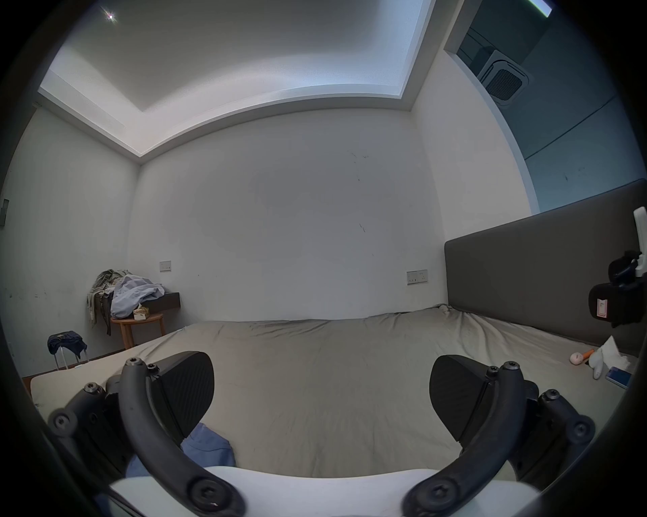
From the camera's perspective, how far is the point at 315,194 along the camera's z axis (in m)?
1.402

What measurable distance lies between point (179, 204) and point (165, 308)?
967 millimetres

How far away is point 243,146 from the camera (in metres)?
1.463

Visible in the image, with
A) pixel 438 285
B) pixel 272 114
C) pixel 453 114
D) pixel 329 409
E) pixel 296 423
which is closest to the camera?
pixel 296 423

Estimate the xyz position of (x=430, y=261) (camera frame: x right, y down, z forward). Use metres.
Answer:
(0.818, 0.019, 1.331)

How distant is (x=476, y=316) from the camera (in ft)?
2.846

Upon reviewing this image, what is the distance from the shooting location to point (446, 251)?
1.251m

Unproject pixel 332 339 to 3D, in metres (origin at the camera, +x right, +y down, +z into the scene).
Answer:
(0.046, 0.415, 0.921)

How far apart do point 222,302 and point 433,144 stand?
215.5 cm

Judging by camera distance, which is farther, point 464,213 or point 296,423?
point 464,213

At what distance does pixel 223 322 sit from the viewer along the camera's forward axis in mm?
1310

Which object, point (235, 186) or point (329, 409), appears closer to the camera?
point (329, 409)

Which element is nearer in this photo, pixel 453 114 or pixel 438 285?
pixel 453 114

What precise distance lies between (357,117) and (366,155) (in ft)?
1.490

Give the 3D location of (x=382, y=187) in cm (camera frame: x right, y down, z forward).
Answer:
(46.2, -55.6, 138.6)

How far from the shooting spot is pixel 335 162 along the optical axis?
1.416m

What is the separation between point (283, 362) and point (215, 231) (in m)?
1.212

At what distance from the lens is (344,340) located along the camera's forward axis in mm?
900

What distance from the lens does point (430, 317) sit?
108.1 centimetres

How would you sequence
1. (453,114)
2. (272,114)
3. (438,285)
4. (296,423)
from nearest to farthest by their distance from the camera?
(296,423) → (453,114) → (438,285) → (272,114)

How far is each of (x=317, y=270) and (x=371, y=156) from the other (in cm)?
102.6

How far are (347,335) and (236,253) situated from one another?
1.016 meters

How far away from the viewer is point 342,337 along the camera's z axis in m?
0.952
